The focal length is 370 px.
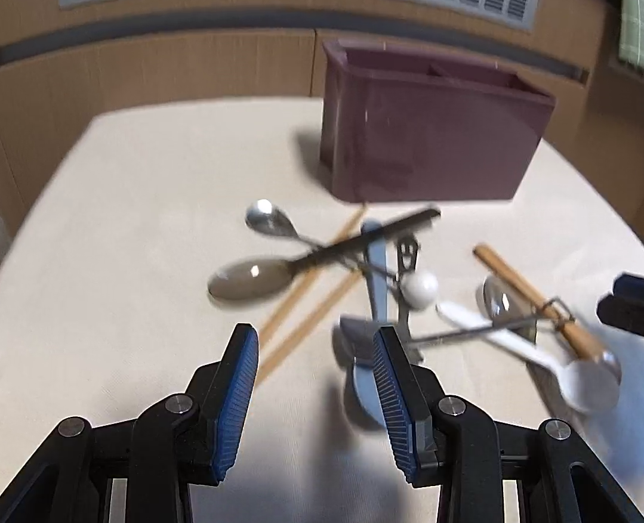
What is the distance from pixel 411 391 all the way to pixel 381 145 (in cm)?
19.1

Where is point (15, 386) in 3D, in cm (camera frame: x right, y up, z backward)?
(-16.6, -7.2, -14.0)

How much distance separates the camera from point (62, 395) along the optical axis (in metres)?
0.14

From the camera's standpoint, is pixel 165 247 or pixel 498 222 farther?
pixel 498 222

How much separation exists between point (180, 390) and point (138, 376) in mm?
24

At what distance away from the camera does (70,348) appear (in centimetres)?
16.4

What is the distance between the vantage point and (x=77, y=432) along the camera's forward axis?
0.06 meters

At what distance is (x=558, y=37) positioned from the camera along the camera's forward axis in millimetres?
371

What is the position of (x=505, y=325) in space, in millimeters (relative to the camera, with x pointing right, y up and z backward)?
(110, -40, -200)

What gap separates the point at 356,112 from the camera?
0.732 ft

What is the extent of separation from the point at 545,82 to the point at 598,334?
0.41 meters

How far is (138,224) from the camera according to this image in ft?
0.78

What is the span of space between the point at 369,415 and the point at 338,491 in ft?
0.13

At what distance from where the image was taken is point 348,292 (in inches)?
8.52

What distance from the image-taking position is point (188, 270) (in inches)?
8.44

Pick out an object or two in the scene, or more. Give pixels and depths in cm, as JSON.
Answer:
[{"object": "white spoon", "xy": [549, 366], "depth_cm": 18.0}, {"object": "small metal spoon", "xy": [270, 220], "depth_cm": 25.2}, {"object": "table", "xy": [120, 253], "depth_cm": 21.7}, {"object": "large metal spoon", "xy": [252, 279], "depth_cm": 20.9}]

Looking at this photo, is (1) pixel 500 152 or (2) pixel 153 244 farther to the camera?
(1) pixel 500 152

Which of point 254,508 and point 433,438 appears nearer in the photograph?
point 433,438
